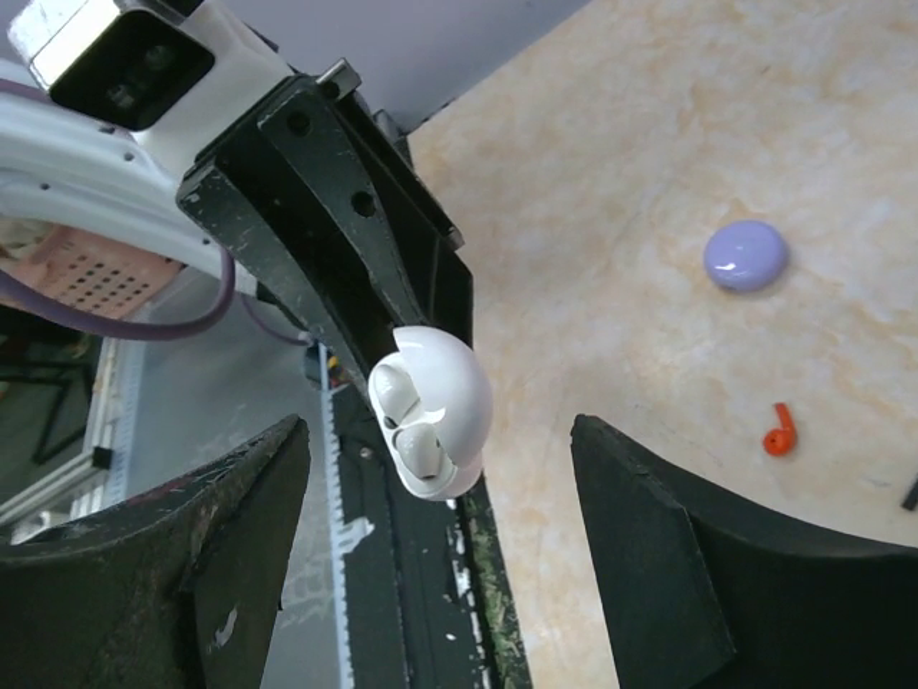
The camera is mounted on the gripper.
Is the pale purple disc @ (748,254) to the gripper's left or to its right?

Hmm, right.

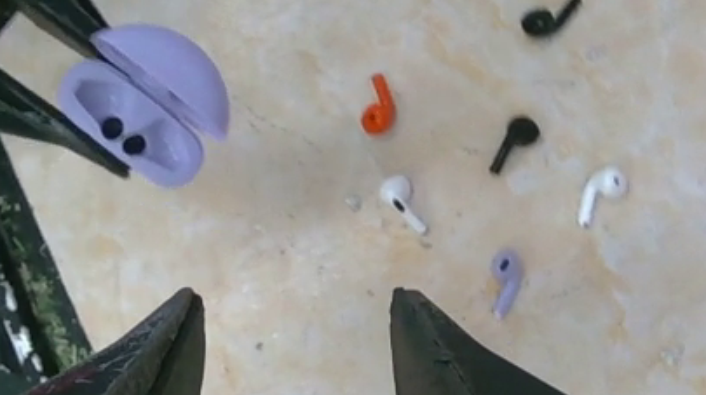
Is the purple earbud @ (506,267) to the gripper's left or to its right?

Hmm, right.

